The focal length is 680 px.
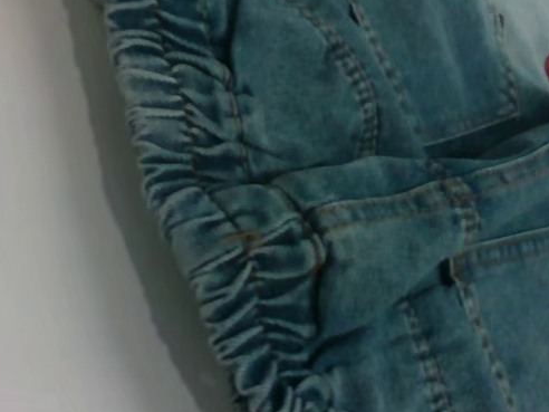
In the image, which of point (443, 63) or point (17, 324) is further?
point (443, 63)

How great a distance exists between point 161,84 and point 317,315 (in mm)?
88

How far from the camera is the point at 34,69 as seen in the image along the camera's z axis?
8.23 inches

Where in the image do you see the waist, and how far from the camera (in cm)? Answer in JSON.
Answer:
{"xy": [236, 262], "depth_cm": 19.7}

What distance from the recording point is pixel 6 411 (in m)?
0.171

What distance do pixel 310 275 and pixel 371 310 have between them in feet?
0.089

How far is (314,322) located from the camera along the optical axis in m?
0.212

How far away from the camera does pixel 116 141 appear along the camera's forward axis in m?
0.218

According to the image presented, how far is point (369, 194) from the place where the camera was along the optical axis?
226 mm

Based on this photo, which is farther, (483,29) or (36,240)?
(483,29)

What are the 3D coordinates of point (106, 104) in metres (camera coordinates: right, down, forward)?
(-0.054, -0.033, 0.221)

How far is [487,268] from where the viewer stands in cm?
28.0

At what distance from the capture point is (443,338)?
0.250 m

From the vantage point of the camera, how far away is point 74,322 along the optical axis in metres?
0.189

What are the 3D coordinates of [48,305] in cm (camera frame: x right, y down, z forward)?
(-6.2, 2.8, 18.7)

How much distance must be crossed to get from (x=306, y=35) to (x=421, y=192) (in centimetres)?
7.8

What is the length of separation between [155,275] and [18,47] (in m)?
0.081
